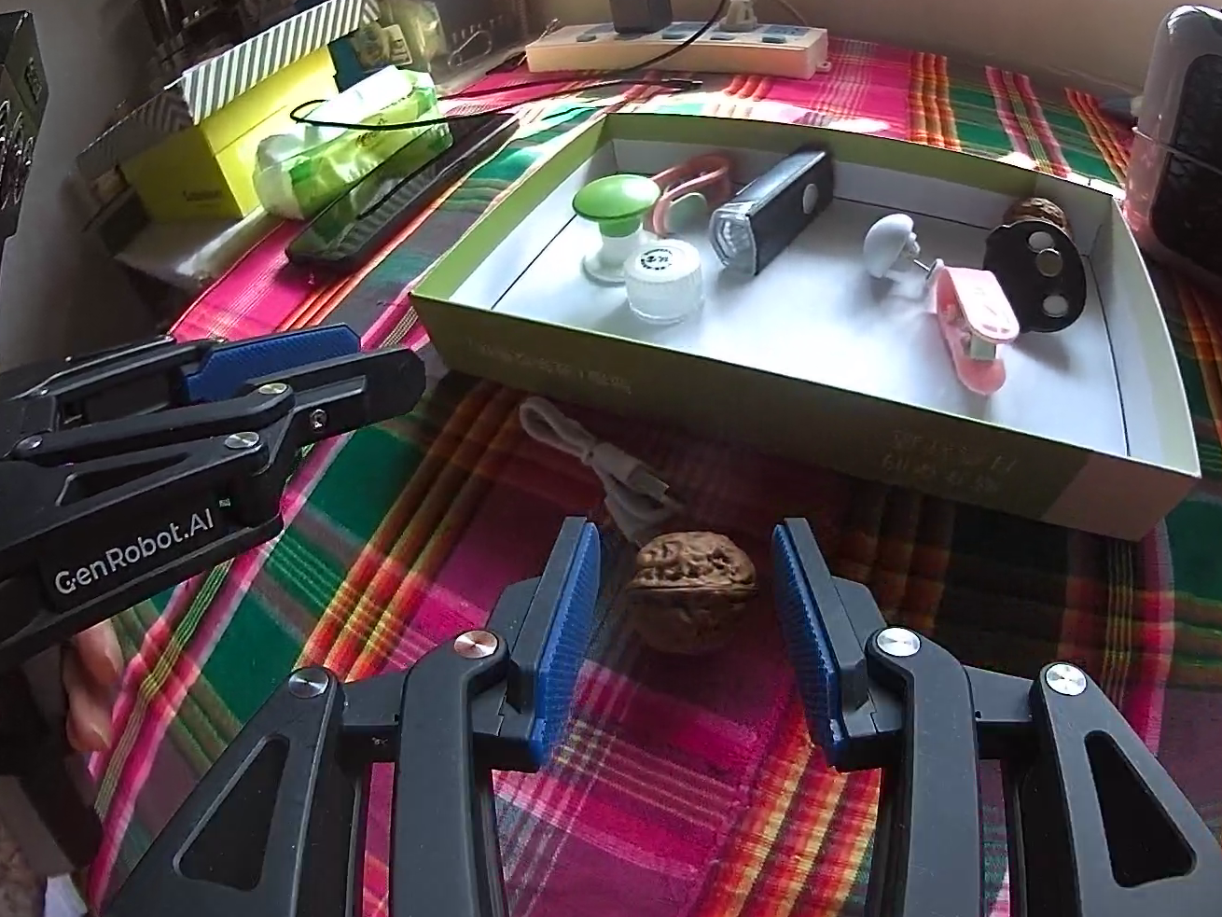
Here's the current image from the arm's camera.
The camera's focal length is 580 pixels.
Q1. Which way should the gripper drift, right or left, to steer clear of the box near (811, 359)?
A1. Left.

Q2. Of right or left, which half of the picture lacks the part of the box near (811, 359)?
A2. Left.

